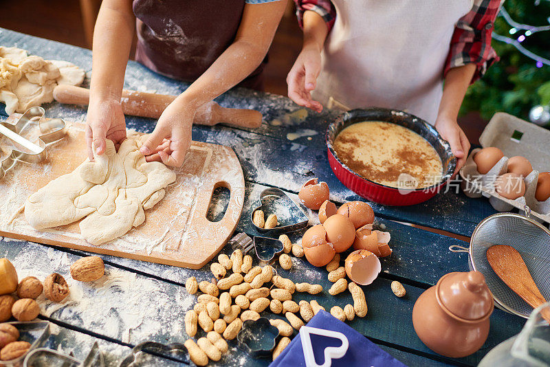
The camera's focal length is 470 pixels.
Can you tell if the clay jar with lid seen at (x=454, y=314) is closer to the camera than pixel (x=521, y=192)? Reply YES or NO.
YES
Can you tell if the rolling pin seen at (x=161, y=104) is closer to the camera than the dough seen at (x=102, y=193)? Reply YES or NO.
NO
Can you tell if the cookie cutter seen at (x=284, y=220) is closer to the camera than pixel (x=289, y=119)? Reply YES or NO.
YES
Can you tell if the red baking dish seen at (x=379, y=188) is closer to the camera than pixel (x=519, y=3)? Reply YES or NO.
YES
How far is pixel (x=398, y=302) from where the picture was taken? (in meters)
0.610 meters or so.
